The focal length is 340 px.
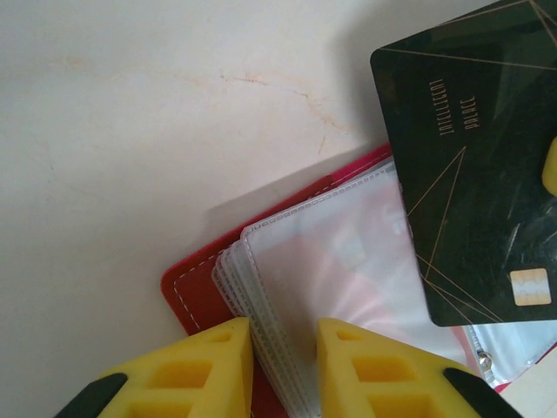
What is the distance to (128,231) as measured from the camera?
88 mm

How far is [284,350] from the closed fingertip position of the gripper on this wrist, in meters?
0.005

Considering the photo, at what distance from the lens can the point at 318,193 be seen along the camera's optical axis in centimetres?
10.4

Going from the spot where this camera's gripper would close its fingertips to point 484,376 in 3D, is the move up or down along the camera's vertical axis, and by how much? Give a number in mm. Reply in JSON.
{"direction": "down", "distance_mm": 23}

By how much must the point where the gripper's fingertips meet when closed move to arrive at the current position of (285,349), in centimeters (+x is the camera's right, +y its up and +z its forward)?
(0.0, -0.4, 0.1)

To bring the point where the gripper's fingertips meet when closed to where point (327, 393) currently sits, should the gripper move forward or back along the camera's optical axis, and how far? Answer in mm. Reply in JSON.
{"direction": "back", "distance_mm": 20}

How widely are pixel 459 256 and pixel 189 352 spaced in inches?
3.03

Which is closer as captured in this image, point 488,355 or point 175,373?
point 175,373

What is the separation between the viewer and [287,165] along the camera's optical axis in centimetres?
10.2

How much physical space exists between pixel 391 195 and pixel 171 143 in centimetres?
6.4

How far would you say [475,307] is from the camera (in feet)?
0.328

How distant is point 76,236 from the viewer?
84mm

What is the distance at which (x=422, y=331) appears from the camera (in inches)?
4.23

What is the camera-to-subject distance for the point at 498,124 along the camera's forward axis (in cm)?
8.3

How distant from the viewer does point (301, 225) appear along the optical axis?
0.303 feet

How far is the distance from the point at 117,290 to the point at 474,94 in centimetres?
10.2

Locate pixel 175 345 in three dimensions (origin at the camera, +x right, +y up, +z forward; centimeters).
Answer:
(-2.3, -3.0, 7.5)

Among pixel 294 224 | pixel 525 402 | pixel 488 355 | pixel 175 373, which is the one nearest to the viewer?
pixel 175 373

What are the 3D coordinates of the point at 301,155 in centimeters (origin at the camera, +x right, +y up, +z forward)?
(0.7, 1.6, 10.3)

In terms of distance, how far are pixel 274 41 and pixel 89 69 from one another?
50 millimetres

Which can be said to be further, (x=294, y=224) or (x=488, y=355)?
(x=488, y=355)

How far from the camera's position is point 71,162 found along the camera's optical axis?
83mm

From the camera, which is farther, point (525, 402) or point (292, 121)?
point (525, 402)

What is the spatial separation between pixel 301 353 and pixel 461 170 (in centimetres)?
6.6

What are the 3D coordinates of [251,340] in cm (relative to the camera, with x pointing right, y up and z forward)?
(-0.7, -3.6, 9.2)

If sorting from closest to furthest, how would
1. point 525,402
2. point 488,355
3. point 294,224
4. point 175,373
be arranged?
point 175,373, point 294,224, point 488,355, point 525,402

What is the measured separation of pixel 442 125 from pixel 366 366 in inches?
2.44
